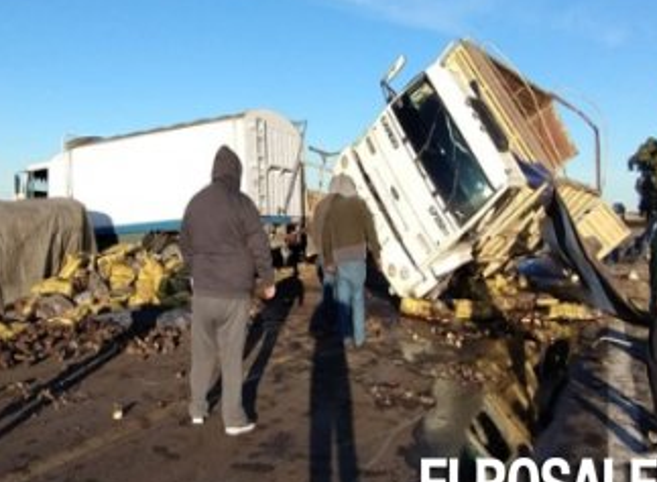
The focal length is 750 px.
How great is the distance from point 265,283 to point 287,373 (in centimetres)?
219

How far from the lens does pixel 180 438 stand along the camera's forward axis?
214 inches

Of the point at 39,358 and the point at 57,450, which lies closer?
the point at 57,450

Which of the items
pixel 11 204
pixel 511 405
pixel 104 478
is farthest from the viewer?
pixel 11 204

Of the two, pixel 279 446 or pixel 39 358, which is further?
pixel 39 358

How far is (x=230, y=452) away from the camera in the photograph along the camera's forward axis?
5.14 meters

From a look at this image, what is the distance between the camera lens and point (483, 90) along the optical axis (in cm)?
1054

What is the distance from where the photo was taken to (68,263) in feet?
40.6

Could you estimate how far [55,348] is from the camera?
8.21 m

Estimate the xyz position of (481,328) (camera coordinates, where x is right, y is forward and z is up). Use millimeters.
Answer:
(2051, 10288, -1196)

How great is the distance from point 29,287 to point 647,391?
939 centimetres

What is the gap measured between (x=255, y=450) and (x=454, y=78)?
6.93m

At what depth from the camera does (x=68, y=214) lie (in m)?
13.5

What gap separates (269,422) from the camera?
19.3 ft

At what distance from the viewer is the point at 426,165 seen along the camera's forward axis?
35.1 feet

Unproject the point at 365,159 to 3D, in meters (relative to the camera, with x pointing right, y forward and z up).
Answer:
(0.54, 11.53, 1.23)

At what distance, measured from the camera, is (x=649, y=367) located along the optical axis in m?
5.23

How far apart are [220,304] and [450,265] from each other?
5.40 meters

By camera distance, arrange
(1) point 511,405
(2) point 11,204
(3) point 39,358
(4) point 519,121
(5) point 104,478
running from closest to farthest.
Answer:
1. (5) point 104,478
2. (1) point 511,405
3. (3) point 39,358
4. (4) point 519,121
5. (2) point 11,204

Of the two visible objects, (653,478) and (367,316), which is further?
(367,316)

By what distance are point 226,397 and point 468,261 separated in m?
5.93

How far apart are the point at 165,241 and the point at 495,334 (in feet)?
28.5

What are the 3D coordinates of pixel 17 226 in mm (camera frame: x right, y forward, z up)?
(-5162, 12038, 235)
